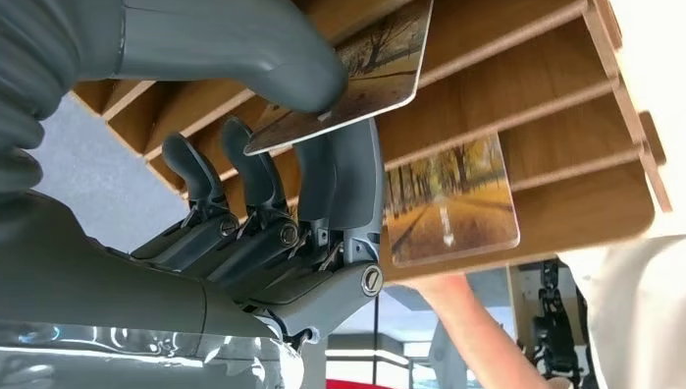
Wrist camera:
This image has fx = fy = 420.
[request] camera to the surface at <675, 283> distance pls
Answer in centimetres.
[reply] 40.7 cm.
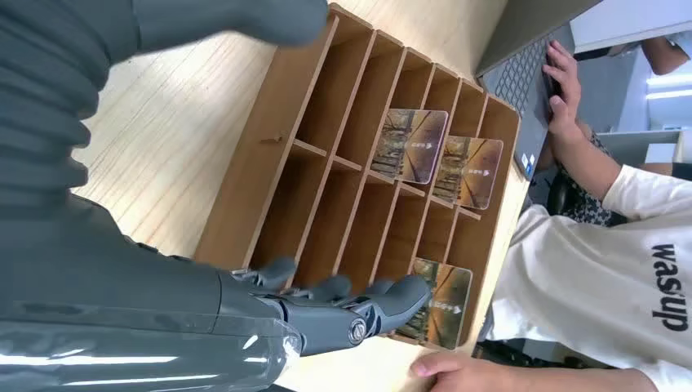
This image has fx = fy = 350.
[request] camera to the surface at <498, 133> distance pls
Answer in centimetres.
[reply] 26.3 cm.
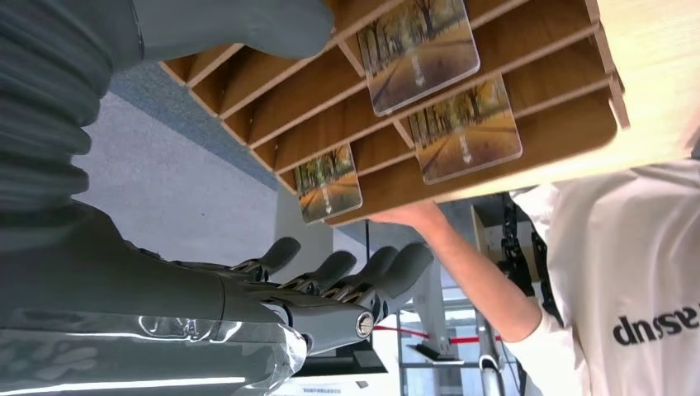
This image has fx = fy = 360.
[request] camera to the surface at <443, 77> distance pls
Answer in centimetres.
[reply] 13.0 cm.
